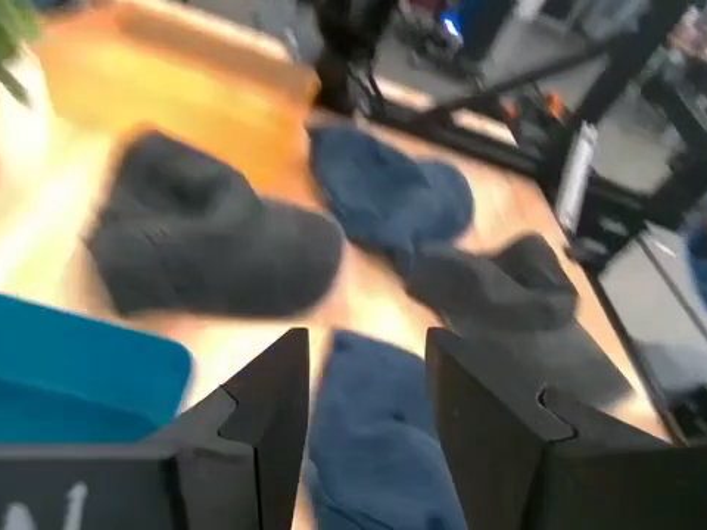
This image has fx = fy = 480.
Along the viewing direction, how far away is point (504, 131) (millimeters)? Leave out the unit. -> 851
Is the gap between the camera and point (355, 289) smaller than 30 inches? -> Yep.
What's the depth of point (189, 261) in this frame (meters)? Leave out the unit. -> 0.33
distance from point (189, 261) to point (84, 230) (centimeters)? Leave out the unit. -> 10
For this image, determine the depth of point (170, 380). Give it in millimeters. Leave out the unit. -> 253
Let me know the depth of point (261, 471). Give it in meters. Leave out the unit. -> 0.06
